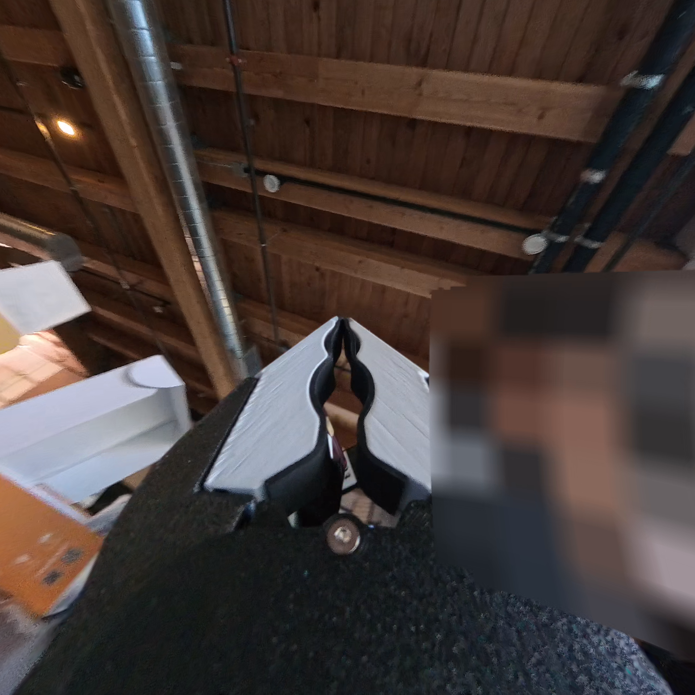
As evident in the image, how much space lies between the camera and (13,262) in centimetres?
399.6

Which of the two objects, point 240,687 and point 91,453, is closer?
point 240,687

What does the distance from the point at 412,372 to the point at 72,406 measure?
0.608m

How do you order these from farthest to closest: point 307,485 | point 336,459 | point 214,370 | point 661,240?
1. point 214,370
2. point 661,240
3. point 336,459
4. point 307,485

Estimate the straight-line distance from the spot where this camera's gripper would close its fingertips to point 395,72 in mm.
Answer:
2262

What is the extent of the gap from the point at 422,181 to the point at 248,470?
2.676 m

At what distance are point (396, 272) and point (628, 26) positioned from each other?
1737mm

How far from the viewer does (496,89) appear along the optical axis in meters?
1.593

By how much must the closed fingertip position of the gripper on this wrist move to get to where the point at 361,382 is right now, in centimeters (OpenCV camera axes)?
(0.5, 2.7, -5.1)

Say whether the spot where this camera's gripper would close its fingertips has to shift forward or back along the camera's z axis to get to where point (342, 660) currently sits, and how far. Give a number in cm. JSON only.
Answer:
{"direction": "back", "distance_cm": 11.4}

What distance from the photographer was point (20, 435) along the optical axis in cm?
43.0

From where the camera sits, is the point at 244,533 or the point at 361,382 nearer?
the point at 244,533

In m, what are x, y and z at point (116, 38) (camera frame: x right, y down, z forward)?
(-1.624, -2.174, 2.052)

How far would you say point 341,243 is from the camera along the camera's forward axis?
2.723 meters

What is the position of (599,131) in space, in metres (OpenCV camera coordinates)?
(1.324, -1.136, 1.532)

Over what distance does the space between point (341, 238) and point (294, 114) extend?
1.014 m

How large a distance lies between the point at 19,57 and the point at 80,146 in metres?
0.886

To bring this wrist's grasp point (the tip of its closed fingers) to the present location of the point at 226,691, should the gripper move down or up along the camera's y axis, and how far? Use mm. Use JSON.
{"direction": "down", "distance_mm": 58}

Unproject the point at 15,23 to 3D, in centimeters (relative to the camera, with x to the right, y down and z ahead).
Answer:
(-320.9, -313.5, 282.0)

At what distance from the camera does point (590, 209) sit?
1.903m

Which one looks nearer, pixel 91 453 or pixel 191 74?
pixel 91 453

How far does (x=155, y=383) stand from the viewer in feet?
1.753

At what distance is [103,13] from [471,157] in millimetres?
2660

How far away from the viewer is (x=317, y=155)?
98.22 inches

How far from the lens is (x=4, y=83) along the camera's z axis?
11.081 feet

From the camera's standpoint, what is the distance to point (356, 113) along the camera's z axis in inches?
85.92

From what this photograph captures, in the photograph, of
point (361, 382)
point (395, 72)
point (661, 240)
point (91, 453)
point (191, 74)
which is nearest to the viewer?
point (361, 382)
